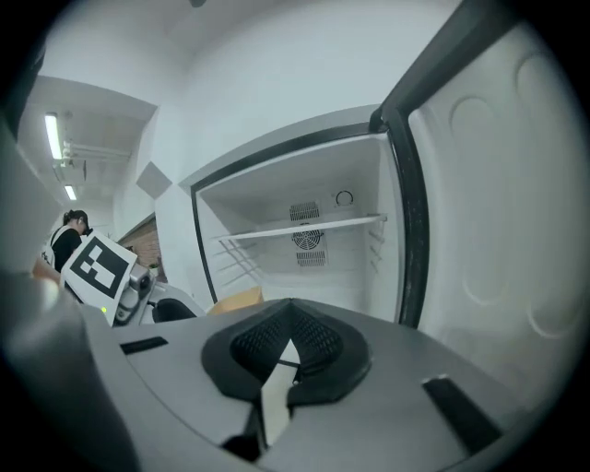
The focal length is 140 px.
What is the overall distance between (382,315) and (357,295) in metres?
0.168

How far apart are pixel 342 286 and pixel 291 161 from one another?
37.9 centimetres

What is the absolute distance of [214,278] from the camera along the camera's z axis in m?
0.296

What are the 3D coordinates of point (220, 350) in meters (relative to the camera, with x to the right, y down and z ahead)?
(-0.030, 0.047, 0.042)

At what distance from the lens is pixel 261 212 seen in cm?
45.8

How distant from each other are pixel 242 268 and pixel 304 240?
0.660 ft

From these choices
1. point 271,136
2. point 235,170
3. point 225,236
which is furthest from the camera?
point 271,136

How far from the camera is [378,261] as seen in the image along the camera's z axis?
0.868 feet

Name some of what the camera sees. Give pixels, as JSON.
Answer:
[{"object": "container", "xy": [239, 298]}]

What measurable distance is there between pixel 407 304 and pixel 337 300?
32.4cm

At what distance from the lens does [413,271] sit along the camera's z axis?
11.8 centimetres

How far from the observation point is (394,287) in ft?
0.585

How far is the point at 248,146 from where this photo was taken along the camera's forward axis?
1.736ft

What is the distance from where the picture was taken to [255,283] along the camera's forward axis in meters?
0.435

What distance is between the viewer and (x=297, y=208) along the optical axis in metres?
0.417

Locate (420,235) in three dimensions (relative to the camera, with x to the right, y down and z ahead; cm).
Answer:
(11.9, 0.1, 10.5)

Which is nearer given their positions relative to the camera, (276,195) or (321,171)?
(321,171)

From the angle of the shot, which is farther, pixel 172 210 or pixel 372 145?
pixel 172 210
